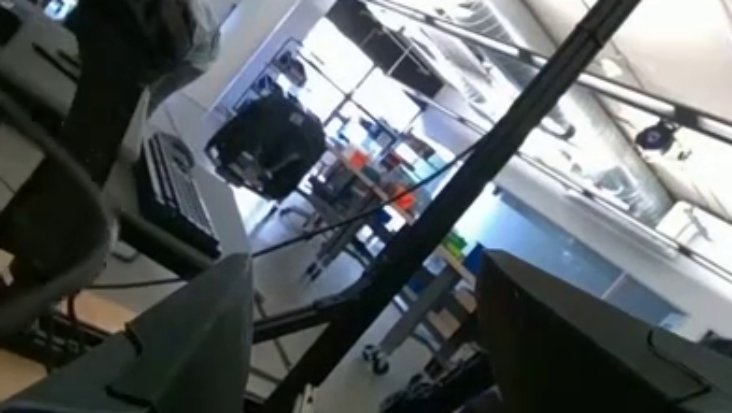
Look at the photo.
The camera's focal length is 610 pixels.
please estimate depth for point (x=112, y=369) Answer: 0.06 meters
Is point (x=327, y=17) in front of point (x=228, y=378), as seen from the camera? True or false? Answer: false
Point (x=587, y=184) is how far from the camera? Answer: 5.42 meters
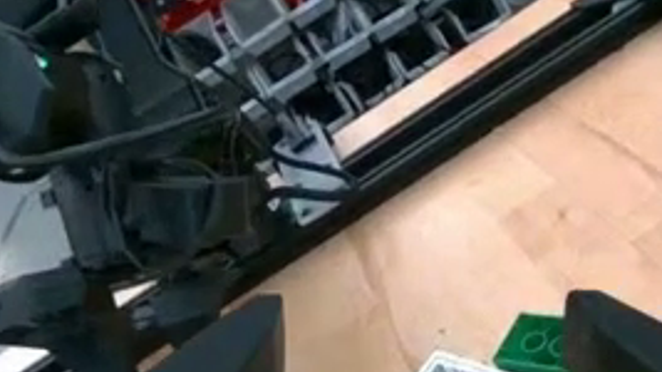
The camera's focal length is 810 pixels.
please estimate depth for point (x=539, y=142) Answer: 0.58 meters
Is point (x=554, y=368) in front of point (x=373, y=217), as seen from the camera? True or false? Answer: true
Point (x=107, y=48) is how far from the camera? Answer: 0.51 meters
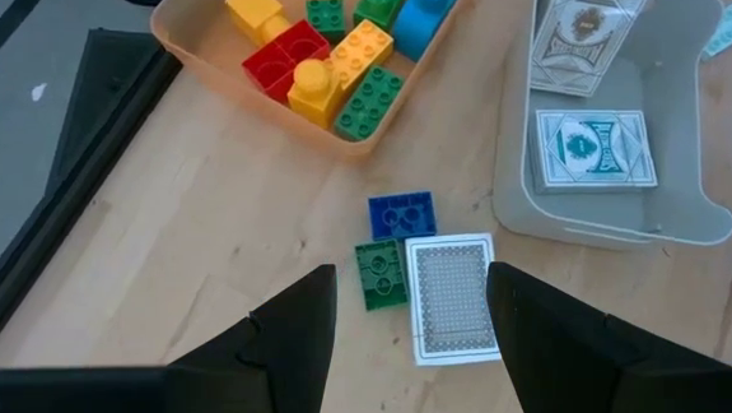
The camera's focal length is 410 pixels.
please estimate depth for point (x=685, y=5) Answer: 0.30 meters
Is point (x=223, y=129) in front of point (x=555, y=312), as seen from the camera? True or false? Answer: false
Point (x=38, y=130) is how far from the camera? Answer: 1.23 meters
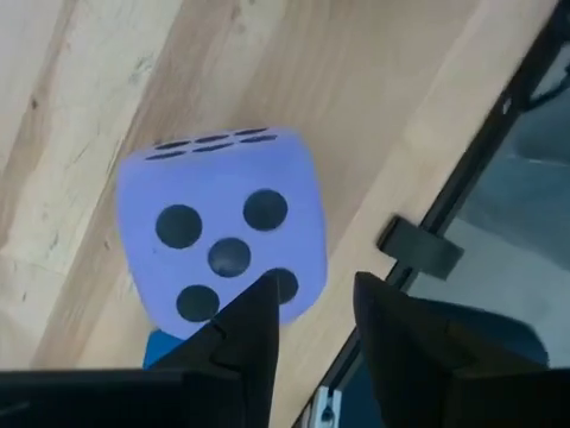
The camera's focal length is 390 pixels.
please estimate depth for point (x=360, y=150) Answer: 0.23 meters
Is point (x=513, y=51) in front of point (x=422, y=389), as seen from the camera? True or false? Answer: false
Point (x=268, y=48) is how far from the camera? Answer: 0.20 meters
